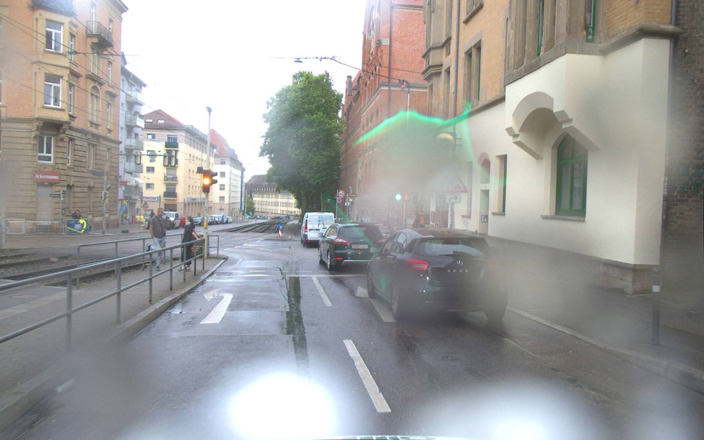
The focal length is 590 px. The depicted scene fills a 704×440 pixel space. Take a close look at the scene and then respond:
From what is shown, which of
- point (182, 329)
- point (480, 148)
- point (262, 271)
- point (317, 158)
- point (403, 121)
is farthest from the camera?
point (317, 158)

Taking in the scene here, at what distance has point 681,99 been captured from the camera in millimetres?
11074

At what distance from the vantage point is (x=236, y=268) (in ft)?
61.8

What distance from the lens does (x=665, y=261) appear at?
36.6 feet

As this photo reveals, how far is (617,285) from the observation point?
11571mm

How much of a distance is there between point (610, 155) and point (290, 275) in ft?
29.1

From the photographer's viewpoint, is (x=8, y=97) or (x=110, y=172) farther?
(x=110, y=172)

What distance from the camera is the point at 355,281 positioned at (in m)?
15.5

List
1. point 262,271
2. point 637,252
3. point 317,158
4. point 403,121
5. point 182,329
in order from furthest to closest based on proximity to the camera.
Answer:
1. point 317,158
2. point 403,121
3. point 262,271
4. point 637,252
5. point 182,329

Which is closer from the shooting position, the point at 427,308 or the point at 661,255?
the point at 427,308

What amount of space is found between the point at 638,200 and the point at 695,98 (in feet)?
6.94

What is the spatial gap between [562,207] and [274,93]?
63890 millimetres

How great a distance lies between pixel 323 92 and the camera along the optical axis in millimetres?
76777

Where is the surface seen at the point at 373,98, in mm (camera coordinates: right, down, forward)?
(1444, -10236, 54127)

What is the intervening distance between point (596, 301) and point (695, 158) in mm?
3316

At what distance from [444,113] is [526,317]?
58.2ft

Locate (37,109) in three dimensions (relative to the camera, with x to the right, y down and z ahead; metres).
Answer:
(-21.84, -6.97, 40.33)

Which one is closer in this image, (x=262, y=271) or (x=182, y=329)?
(x=182, y=329)

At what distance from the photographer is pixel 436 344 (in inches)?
333

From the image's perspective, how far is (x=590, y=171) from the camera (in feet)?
42.6

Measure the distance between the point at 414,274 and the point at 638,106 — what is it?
575 cm

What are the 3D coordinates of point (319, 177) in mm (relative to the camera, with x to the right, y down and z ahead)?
(-4597, -4520, 71783)

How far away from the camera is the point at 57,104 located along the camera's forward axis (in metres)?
42.0
